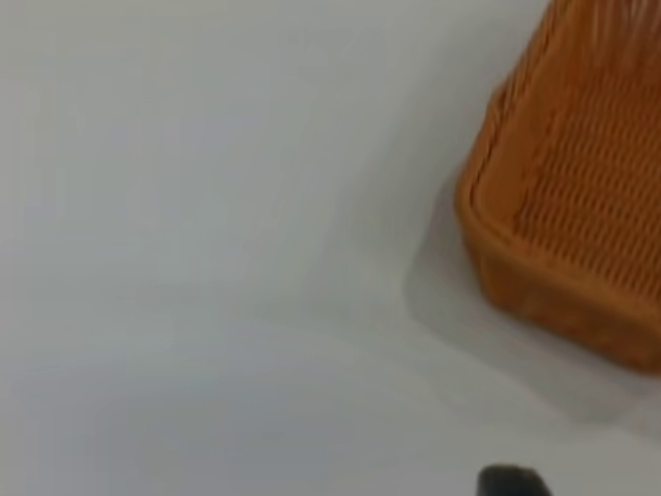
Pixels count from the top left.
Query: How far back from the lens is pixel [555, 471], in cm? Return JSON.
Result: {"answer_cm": 51.9}
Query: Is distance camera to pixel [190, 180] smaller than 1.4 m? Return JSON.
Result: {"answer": true}
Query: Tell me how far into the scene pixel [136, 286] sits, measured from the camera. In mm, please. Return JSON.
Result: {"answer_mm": 550}
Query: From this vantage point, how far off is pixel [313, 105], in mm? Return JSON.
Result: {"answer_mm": 648}
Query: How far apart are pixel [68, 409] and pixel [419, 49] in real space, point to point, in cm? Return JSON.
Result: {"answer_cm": 35.4}
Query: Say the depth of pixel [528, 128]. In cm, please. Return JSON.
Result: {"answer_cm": 58.7}
